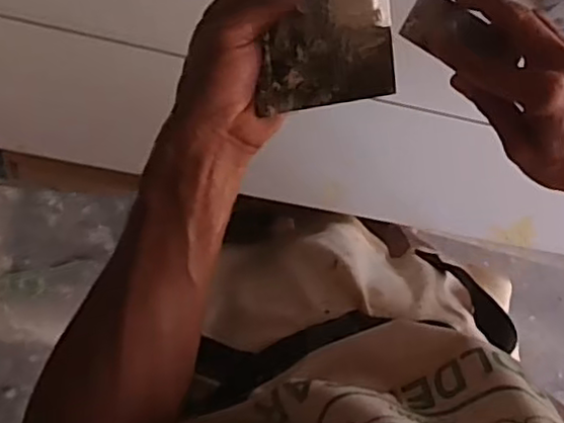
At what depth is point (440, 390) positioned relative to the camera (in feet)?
1.344

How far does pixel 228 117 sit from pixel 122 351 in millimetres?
156

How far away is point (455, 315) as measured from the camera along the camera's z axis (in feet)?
1.708

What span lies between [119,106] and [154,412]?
15.37 inches

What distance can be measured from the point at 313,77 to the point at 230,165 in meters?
0.082

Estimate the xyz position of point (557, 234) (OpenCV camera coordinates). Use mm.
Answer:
(285, 26, 647)

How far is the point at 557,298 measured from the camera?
5.147 feet

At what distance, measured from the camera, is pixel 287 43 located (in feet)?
1.410

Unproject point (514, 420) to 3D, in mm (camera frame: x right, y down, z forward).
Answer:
(127, 113, 357)

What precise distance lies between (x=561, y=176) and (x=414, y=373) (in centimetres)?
15.5

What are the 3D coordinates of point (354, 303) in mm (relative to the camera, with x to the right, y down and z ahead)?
(57, 66, 500)

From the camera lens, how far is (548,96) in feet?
1.201

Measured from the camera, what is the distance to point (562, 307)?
61.79 inches

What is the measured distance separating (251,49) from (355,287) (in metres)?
0.200

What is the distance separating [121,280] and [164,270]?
2.6 centimetres

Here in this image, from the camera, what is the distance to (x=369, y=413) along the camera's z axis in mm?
365

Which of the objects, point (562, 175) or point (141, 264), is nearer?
point (562, 175)

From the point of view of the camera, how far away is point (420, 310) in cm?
50.0

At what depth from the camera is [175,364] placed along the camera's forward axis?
459mm

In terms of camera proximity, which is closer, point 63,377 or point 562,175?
point 562,175
